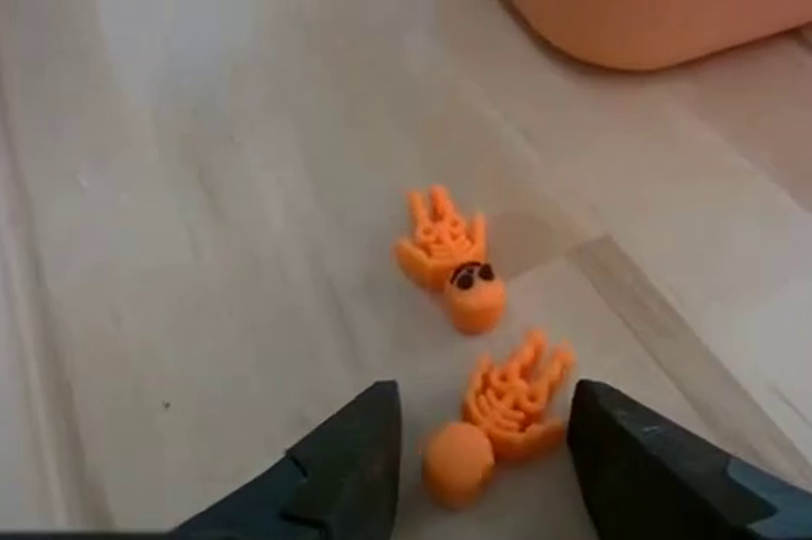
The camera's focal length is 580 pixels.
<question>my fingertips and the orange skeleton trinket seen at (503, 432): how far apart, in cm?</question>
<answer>1.0 cm</answer>
